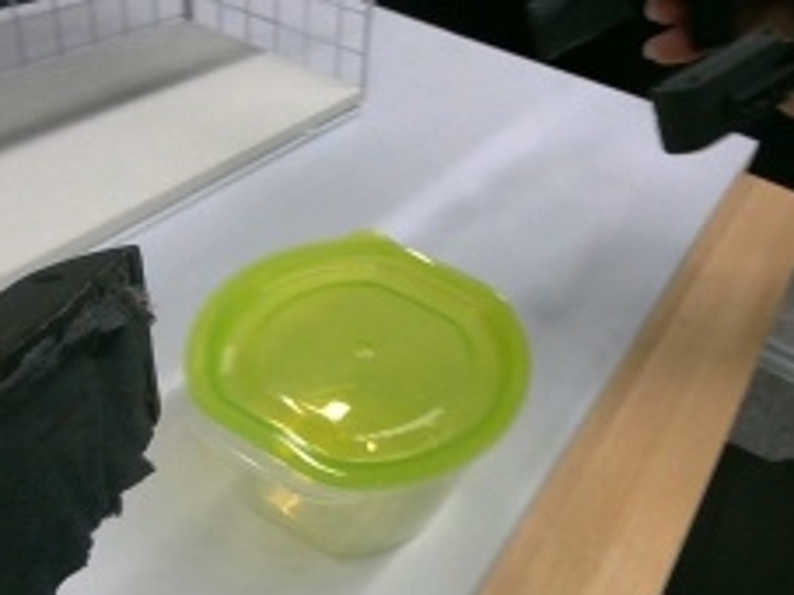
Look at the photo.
(1) How much distance separates the camera from the lime-green lid?
Solution: about 23.7 centimeters
(2) How wide does the hand have to open to take the lime-green lid?
Solution: about 10.1 centimeters
